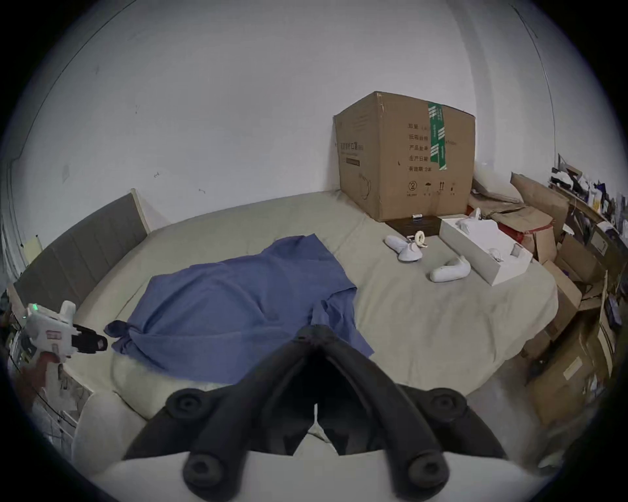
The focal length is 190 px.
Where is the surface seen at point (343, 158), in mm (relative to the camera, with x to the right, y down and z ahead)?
(175, -542, 999)

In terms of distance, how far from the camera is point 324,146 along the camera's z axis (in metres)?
1.074

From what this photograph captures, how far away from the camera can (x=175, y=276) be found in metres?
0.514

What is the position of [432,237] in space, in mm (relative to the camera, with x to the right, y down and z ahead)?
(414, -48, 563)

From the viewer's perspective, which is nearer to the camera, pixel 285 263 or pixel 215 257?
pixel 285 263

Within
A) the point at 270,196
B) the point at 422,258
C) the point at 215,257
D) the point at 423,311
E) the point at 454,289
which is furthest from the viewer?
the point at 270,196

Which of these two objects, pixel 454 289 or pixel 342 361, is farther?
pixel 454 289

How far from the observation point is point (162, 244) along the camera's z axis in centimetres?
79.1

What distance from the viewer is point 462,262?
0.373 meters

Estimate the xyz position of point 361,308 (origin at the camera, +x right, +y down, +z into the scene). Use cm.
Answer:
(9.7, 11.5, 35.6)

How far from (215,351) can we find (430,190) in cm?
88.7

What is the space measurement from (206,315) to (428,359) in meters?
0.460

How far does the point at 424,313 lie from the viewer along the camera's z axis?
31.8 centimetres

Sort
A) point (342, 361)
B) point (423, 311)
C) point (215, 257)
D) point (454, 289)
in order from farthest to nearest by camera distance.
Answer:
point (215, 257), point (454, 289), point (423, 311), point (342, 361)

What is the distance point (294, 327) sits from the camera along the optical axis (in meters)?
0.325

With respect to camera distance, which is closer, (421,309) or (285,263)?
(421,309)

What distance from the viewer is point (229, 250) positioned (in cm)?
62.6

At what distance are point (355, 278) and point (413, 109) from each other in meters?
0.639

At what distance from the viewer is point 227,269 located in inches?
20.47

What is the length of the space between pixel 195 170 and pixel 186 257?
727 millimetres

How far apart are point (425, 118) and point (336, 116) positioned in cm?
61.0

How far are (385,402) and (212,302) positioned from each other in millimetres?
457

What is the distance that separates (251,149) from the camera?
1.009 metres
